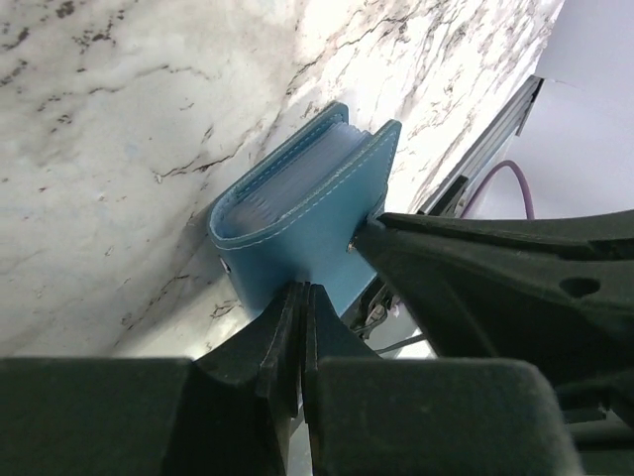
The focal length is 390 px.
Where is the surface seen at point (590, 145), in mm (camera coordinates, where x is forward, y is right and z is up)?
(523, 369, 133)

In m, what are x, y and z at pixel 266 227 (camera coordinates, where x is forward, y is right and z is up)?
(0.115, -0.016, 0.004)

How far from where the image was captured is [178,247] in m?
0.118

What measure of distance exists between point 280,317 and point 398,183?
181 millimetres

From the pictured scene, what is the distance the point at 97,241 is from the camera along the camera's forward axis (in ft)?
0.306

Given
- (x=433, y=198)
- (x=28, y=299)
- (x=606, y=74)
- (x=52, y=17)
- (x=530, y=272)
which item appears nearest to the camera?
(x=52, y=17)

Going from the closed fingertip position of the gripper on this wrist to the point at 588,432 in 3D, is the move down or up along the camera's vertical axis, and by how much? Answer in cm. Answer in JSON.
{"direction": "down", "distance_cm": 3.8}

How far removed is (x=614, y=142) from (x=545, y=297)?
0.528 metres

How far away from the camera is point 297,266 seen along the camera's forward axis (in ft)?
0.453

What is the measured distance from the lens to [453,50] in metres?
0.220

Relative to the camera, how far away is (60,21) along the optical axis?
66mm

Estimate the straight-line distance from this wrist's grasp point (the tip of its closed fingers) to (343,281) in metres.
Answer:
0.033

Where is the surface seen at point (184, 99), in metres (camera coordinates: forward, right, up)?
(0.093, -0.033, 0.035)

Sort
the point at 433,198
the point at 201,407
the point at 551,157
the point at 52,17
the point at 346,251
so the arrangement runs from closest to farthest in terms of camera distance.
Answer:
the point at 201,407 → the point at 52,17 → the point at 346,251 → the point at 433,198 → the point at 551,157

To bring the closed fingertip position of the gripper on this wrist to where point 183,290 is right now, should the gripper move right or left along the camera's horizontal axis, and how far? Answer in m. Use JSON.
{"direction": "left", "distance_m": 0.039}

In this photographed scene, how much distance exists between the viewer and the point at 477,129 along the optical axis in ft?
1.258

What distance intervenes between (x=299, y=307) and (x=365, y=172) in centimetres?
5.3

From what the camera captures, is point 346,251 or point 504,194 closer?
point 346,251

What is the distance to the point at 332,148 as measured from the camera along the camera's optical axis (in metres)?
0.138

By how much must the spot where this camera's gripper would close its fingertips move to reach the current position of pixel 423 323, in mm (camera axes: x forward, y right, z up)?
(4, 47, -13)

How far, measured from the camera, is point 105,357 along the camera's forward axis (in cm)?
11.6

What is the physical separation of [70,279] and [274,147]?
0.072 meters

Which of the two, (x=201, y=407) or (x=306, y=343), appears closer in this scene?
(x=201, y=407)

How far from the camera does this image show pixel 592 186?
562 millimetres

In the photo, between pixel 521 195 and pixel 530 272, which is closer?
pixel 530 272

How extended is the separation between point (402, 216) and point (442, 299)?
1.45 inches

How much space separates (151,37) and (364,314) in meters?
0.307
